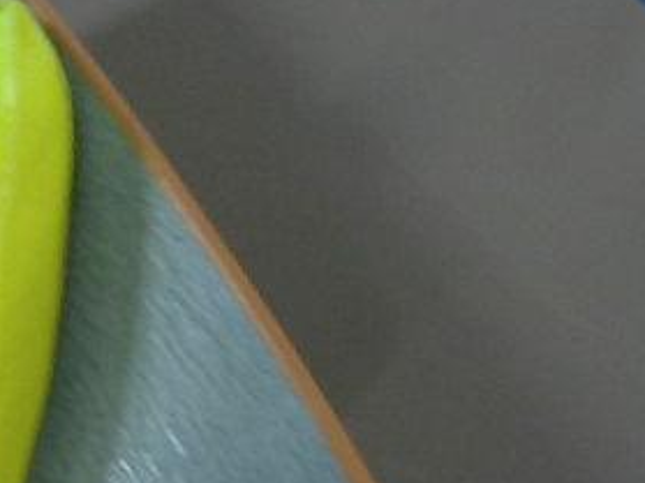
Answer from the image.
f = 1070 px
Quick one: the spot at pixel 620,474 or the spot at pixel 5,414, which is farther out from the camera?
the spot at pixel 620,474
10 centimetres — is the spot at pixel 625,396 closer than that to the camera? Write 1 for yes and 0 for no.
0
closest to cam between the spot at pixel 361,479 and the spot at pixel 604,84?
the spot at pixel 361,479
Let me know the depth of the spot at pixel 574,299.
~28.6 centimetres
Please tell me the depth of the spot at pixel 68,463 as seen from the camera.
~25.3 centimetres
